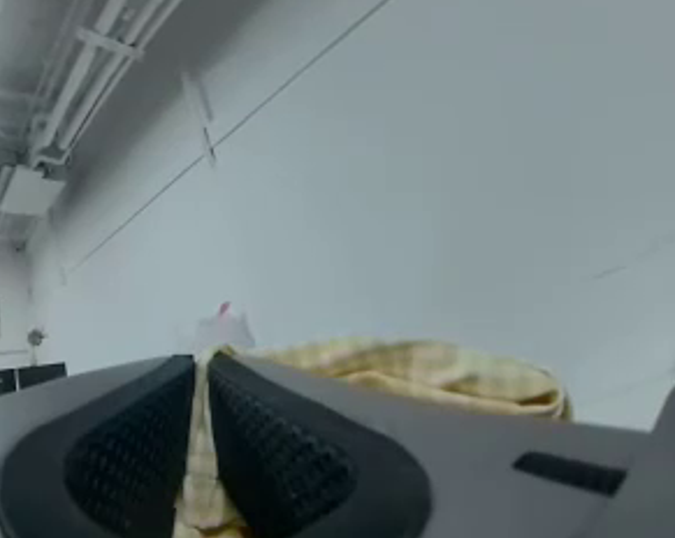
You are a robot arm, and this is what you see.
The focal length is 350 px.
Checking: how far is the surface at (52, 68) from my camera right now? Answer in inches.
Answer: 64.4 in
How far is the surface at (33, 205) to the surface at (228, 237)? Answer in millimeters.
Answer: 2637 mm
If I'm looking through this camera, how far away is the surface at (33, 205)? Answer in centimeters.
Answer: 256.8 cm
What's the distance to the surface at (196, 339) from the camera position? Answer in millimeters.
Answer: 1430 mm
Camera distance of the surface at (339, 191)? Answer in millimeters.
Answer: 1333 mm
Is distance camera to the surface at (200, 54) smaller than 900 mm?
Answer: No
